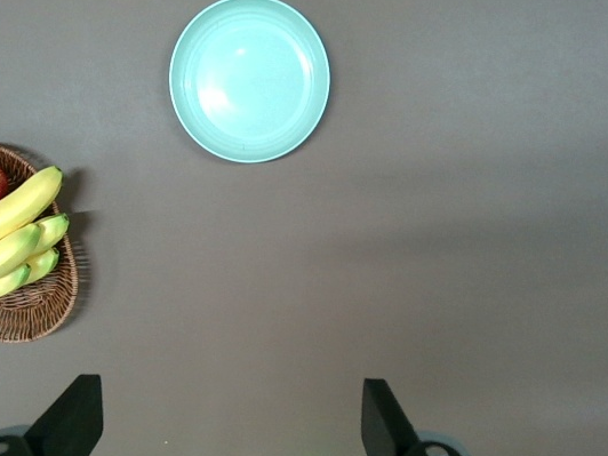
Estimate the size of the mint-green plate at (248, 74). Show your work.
True size ≈ 19.7 cm
Edge pixels: (223, 0), (275, 157)
Size in the image = √((275 - 223)² + (157 - 0)²) = 165 px
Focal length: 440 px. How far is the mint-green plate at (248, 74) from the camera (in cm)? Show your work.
Distance = focal length · true size / size in the image = 440 · 19.7 / 165 = 52.5 cm
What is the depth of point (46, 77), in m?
0.57
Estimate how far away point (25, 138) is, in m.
0.59
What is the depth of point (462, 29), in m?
0.55
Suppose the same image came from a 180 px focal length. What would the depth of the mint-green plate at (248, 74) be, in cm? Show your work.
Distance = focal length · true size / size in the image = 180 · 19.7 / 165 = 21.5 cm
